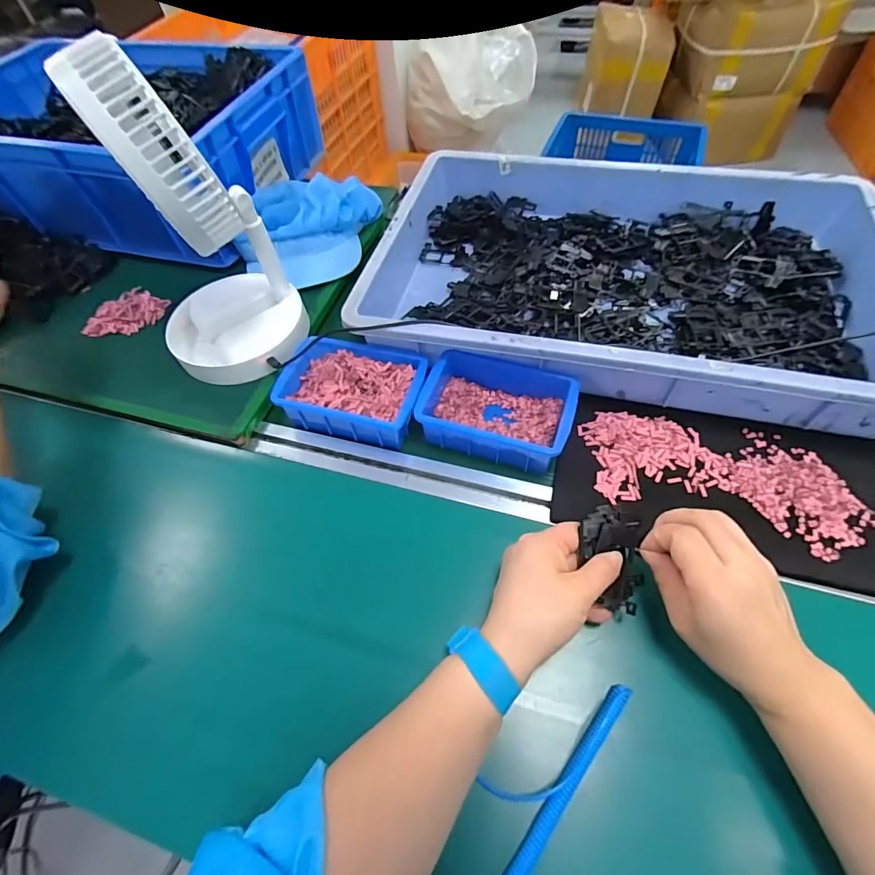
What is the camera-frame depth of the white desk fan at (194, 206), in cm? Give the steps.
Edge pixels: (93, 32), (264, 377)
Physical span parallel to the image plane: about 37.6 cm
Apparent span = sqrt((264 - 93)^2 + (377 - 32)^2) = 385 px
Focal length: about 450 px
Distance = focal length * physical span / apparent span = 450 * 37.6 / 385 = 43.9 cm
